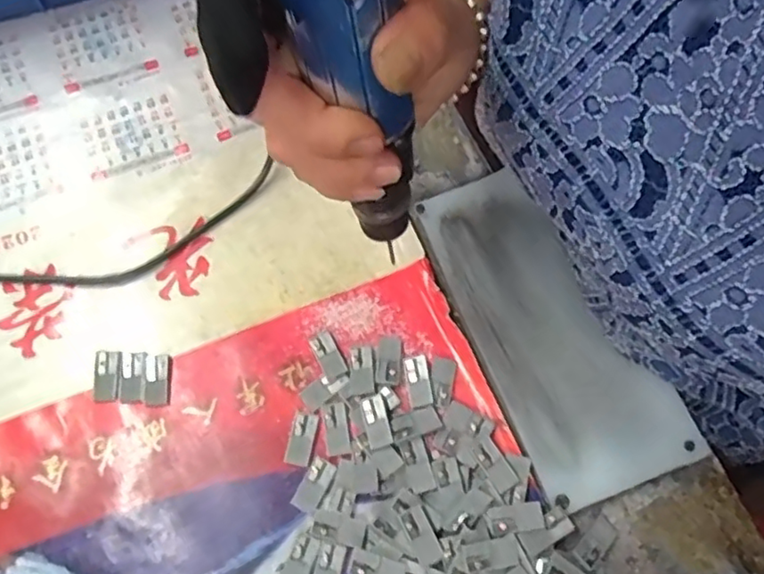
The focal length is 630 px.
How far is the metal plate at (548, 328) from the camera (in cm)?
36.8
